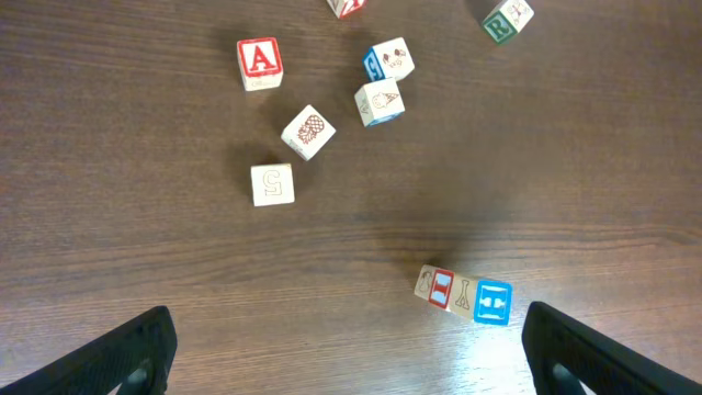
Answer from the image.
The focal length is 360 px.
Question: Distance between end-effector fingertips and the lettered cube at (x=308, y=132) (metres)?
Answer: 0.211

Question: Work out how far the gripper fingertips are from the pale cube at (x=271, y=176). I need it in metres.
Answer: 0.196

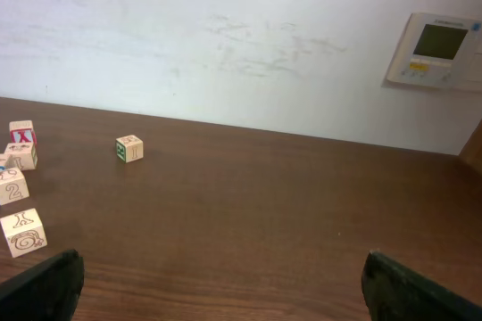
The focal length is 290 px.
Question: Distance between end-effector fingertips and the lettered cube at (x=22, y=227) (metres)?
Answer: 0.261

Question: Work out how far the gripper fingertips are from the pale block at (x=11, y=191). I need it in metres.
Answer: 0.344

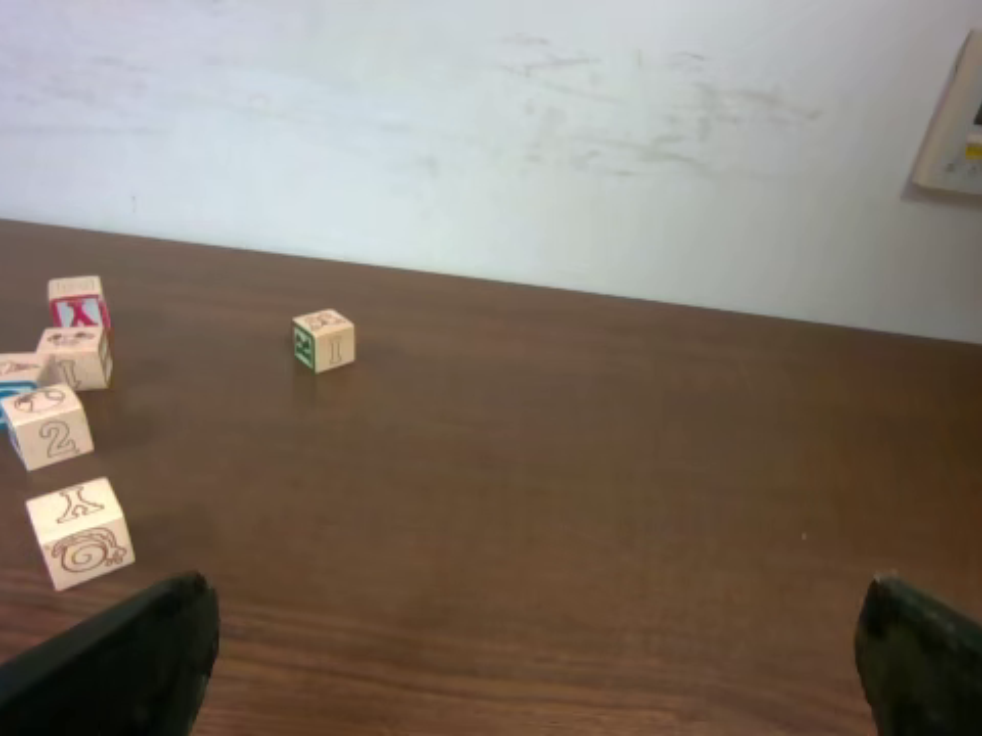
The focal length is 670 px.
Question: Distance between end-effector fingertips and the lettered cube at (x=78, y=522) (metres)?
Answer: 0.261

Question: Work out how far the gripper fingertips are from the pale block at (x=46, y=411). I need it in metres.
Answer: 0.340

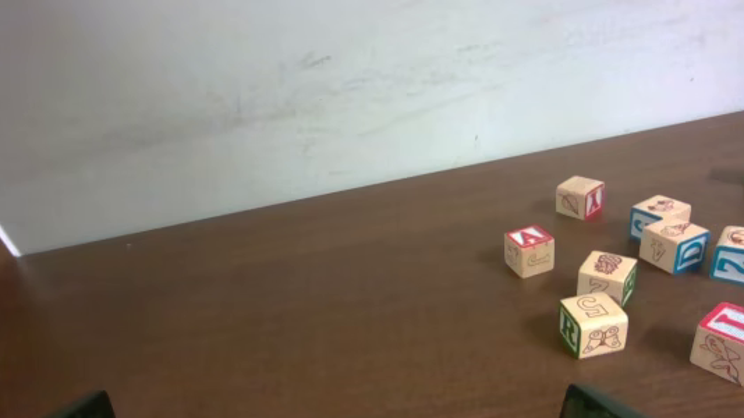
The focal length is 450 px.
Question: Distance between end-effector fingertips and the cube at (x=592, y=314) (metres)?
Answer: 0.256

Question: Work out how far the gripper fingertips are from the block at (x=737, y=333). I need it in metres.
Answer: 0.278

